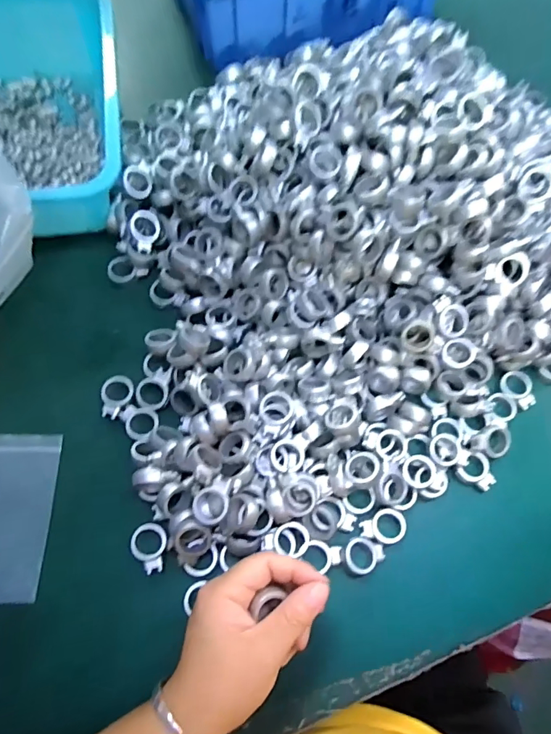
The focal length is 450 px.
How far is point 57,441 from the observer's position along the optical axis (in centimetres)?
36.2

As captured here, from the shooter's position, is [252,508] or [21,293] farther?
[21,293]

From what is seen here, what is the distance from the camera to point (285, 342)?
1.232 ft

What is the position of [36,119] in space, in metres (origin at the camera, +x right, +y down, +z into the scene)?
(-0.235, -0.239, 0.496)

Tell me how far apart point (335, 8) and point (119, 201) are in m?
0.328

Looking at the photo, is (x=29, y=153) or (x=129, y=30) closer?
(x=29, y=153)

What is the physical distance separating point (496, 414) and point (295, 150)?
275mm

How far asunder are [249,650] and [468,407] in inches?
9.88

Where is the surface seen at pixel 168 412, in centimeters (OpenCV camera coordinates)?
(-8.7, 4.0, 36.9)

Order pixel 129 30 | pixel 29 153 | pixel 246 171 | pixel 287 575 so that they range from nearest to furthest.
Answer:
1. pixel 287 575
2. pixel 246 171
3. pixel 29 153
4. pixel 129 30

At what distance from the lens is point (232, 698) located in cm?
22.7

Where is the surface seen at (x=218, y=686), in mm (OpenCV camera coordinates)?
(-32, 180, 230)

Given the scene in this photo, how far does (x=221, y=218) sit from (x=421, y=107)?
0.183 m

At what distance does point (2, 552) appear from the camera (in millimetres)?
321

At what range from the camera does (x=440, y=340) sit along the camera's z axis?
362 mm

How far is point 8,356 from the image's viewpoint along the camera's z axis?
1.299ft

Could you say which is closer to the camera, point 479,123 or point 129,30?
point 479,123

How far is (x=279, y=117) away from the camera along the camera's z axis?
399mm

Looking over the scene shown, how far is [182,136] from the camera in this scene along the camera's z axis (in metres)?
0.454

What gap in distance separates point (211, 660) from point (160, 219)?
0.363 metres

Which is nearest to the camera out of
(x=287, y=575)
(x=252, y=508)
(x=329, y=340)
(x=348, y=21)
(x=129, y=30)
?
(x=287, y=575)

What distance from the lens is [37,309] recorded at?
1.394 feet

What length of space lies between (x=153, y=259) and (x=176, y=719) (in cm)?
36.1
